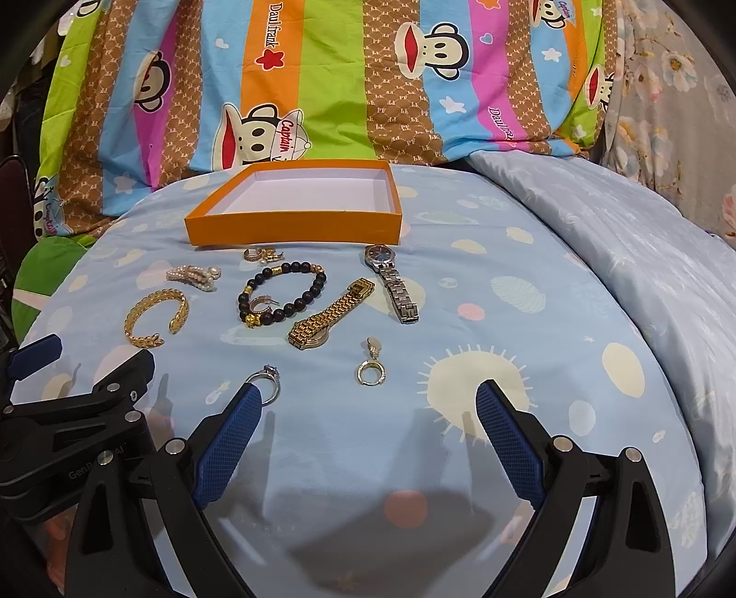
Where along the depth axis is the gold watch at 329,314, counting from the camera? Use m.
0.183m
How far apart, point to point, are pixel 550,278 and the empty orange box at 294,227? Use m.
0.239m
Say the depth of the striped cartoon monkey blanket at 345,78. Use m.
0.474m
how much further is the empty orange box at 294,227 than pixel 554,330 from the cam
Use m.
0.053m
What's the range from the camera to the gold pendant at 370,365? Use m.
0.158m
Which of these is closer to the viewer: the silver watch at 390,281 or pixel 549,136?
The silver watch at 390,281
Pixel 550,278 is how far from the camera? Use m.
0.230m
What's the extra depth of pixel 490,337 beyond pixel 325,526? Use m.
0.080m
